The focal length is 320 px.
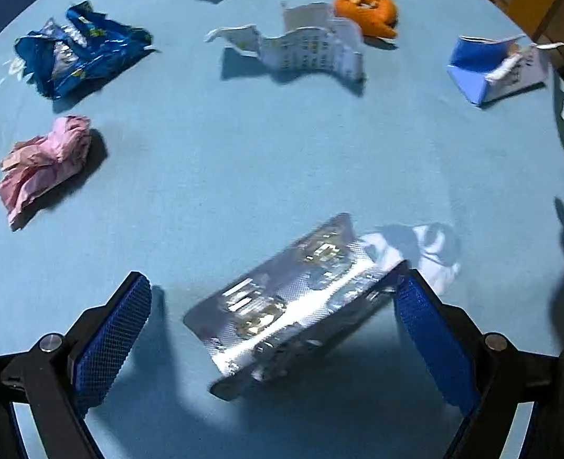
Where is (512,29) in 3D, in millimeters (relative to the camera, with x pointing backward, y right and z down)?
(-172, 189, -151)

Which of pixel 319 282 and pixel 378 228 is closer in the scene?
pixel 319 282

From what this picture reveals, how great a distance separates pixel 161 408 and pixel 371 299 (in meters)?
0.093

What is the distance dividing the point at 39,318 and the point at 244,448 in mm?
109

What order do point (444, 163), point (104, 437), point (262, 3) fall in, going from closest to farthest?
point (104, 437)
point (444, 163)
point (262, 3)

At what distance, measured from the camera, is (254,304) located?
0.108 metres

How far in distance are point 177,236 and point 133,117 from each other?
0.070m

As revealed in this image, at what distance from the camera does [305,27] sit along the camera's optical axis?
0.413 ft

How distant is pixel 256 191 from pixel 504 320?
0.129 m

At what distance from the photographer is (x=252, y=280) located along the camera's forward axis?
4.45 inches

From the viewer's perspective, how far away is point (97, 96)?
0.495 feet

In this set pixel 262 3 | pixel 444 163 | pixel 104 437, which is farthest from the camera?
pixel 262 3

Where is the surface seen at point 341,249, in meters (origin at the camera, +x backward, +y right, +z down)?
(-0.115, 0.021, 0.007)

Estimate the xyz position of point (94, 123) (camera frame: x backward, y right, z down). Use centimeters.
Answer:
(-14.6, -10.1, -5.4)

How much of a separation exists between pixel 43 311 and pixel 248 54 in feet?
0.555

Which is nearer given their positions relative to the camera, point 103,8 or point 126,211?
point 126,211

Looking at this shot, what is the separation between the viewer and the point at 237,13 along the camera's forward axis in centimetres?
16.6

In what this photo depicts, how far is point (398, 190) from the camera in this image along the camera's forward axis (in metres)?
0.136

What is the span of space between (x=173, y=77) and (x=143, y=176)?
60mm

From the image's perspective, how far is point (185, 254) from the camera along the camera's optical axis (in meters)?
0.128

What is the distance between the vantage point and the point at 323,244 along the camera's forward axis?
116 millimetres

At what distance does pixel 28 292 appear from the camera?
12.1 cm
